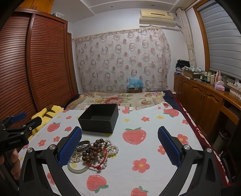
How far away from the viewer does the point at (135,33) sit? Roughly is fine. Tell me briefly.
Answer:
Maybe 1.7 meters.
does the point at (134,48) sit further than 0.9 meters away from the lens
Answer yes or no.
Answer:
Yes.
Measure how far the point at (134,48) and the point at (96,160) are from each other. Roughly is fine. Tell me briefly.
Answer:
Roughly 2.2 meters.
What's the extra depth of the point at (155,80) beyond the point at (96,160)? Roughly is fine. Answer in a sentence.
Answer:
The point at (155,80) sits 1.8 meters further back.
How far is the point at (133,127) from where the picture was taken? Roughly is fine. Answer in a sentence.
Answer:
The camera is 0.3 meters from the point at (133,127).
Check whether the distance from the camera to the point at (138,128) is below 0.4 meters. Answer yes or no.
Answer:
Yes.
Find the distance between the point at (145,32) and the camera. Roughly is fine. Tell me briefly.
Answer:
1.6 meters, roughly.
